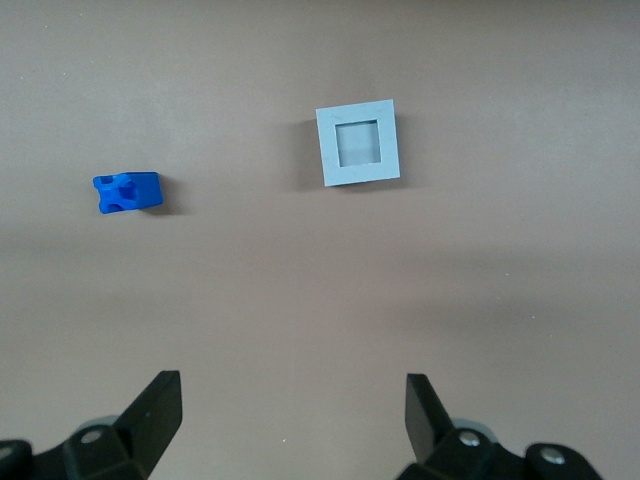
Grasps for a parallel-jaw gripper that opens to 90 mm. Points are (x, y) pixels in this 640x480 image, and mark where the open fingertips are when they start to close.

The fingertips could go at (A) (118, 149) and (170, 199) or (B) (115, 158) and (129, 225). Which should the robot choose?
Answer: B

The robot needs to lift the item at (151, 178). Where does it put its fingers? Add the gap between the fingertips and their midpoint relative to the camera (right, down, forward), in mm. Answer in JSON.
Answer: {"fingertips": [[121, 162], [131, 220]], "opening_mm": 75, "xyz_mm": [-255, -63, 493]}

